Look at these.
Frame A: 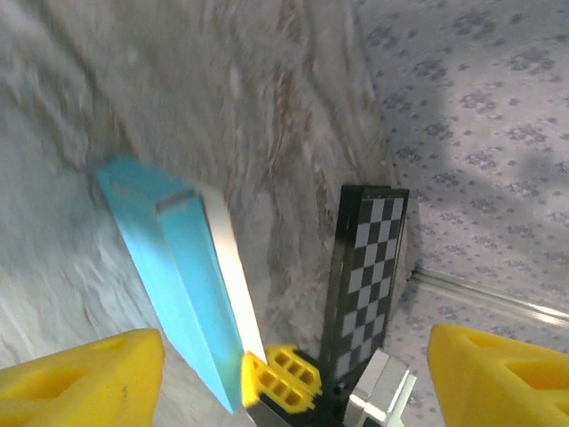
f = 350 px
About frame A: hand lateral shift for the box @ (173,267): left by 76 millimeters
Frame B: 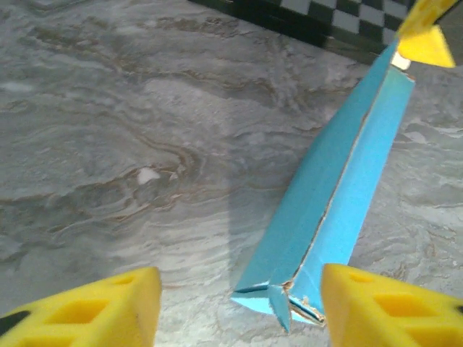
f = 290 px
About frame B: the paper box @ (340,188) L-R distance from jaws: right by 61 millimeters
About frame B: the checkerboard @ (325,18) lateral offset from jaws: right by 126 millimeters
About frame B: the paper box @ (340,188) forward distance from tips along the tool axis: 82 millimeters
